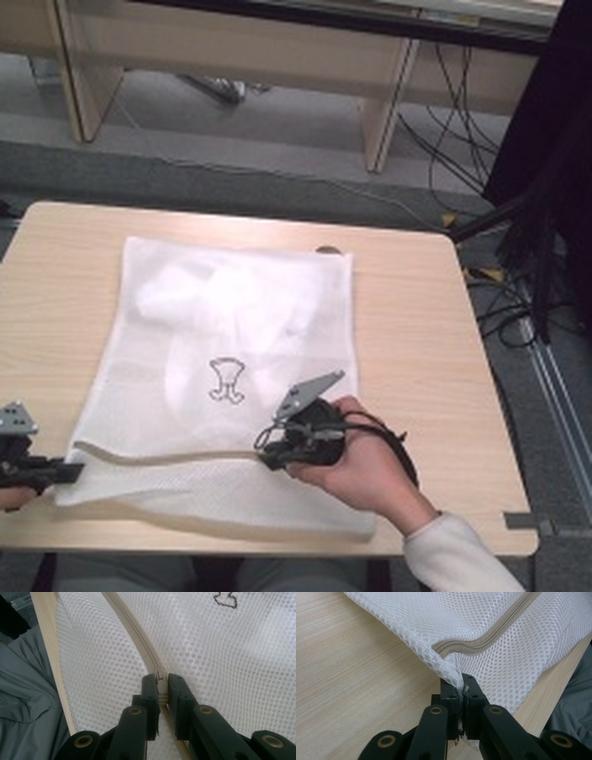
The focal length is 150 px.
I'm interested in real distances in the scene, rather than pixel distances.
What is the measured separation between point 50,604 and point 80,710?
0.17m

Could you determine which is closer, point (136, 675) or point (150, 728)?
point (150, 728)

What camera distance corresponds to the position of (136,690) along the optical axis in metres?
0.10

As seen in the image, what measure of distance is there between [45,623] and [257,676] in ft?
0.84

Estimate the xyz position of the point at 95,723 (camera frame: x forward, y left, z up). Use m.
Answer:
(0.110, 0.038, -0.035)

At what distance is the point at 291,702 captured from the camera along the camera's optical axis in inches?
5.16

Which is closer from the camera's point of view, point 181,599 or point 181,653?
point 181,653

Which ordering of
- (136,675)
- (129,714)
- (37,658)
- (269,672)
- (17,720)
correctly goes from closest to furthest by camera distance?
(129,714)
(136,675)
(269,672)
(17,720)
(37,658)

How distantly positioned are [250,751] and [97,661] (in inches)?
4.29

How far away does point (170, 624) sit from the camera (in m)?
0.14

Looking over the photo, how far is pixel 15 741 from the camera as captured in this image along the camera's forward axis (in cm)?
20.7

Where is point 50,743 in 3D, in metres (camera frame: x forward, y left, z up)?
(0.202, 0.130, -0.091)

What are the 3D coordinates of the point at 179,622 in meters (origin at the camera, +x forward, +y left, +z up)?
(0.140, -0.030, 0.049)

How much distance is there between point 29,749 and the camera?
20.0cm

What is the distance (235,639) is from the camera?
0.15 m

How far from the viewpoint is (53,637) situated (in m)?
0.19

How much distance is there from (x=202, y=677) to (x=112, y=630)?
82 mm

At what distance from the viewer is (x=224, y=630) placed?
0.15m

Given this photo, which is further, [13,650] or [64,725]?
[13,650]

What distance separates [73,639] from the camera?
0.15 m

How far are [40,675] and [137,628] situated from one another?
195 millimetres

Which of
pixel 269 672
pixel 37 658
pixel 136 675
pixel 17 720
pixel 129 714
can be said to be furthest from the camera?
pixel 37 658

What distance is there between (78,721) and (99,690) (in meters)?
0.04
